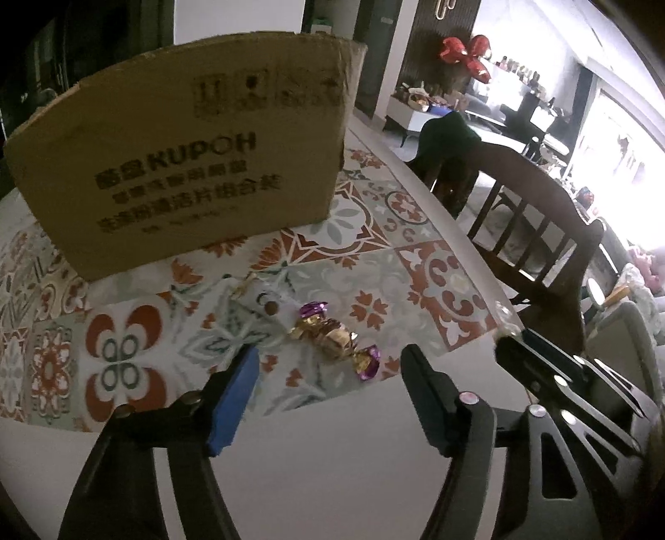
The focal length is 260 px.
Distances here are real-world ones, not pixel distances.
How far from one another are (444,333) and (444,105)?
7.933 ft

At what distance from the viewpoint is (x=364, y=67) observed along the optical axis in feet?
7.306

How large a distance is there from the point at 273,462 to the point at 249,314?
0.316 ft

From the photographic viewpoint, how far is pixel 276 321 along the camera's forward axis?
156 millimetres

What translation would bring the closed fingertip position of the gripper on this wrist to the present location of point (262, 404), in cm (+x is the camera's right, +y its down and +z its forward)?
(-3.9, 3.6, 0.3)

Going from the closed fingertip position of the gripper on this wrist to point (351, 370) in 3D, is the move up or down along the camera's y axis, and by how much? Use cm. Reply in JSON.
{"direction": "down", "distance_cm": 2.0}

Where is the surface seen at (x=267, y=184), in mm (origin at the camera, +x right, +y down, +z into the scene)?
(-42, -67, 160)

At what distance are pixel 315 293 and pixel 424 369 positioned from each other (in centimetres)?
10.5

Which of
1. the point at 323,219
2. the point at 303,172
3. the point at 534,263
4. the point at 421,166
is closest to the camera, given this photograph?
the point at 303,172

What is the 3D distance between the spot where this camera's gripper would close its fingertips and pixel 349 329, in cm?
4.0

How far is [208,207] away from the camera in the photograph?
15.5 centimetres

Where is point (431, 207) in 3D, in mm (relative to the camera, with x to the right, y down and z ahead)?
(112, -83, 258)

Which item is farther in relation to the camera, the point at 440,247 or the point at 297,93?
the point at 440,247

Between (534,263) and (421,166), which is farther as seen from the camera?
(534,263)

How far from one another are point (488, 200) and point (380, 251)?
11.31 inches

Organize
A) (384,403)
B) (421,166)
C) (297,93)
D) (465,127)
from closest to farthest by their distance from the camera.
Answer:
(297,93)
(384,403)
(465,127)
(421,166)

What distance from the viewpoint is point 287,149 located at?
5.61 inches

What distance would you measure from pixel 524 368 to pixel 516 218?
0.363m

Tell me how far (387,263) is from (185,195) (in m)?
0.159

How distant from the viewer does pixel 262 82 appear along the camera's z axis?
0.322 feet

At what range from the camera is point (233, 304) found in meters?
0.167

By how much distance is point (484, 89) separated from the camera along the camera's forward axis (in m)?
1.788

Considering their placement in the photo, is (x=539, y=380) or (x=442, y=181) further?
(x=442, y=181)

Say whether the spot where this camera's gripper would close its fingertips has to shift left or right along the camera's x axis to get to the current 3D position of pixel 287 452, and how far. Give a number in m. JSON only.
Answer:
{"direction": "left", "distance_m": 0.023}

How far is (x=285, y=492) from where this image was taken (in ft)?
0.345

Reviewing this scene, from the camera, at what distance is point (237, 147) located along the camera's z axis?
0.418ft

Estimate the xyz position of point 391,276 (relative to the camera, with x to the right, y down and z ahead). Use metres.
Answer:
(0.049, -0.005, 0.198)
